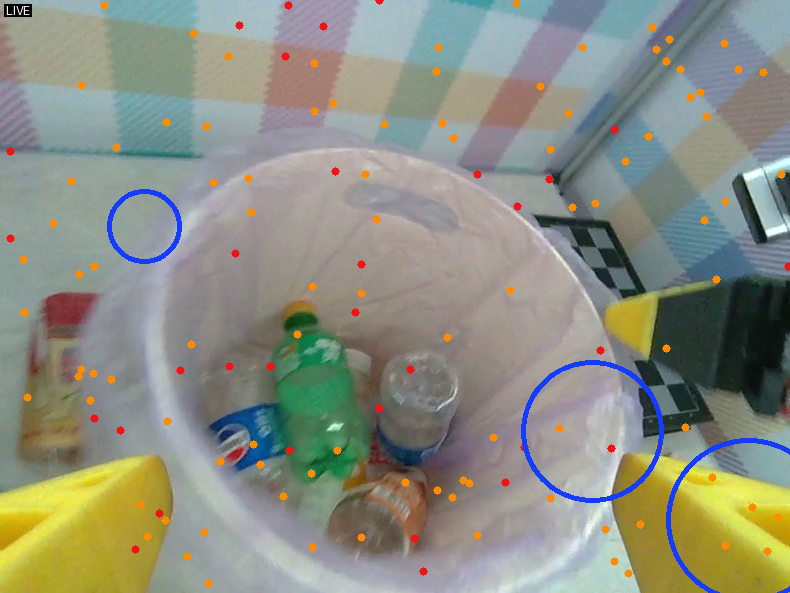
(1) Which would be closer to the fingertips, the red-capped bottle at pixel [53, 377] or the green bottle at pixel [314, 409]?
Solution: Comparing the red-capped bottle at pixel [53, 377] with the green bottle at pixel [314, 409], the fingertips are nearer to the green bottle.
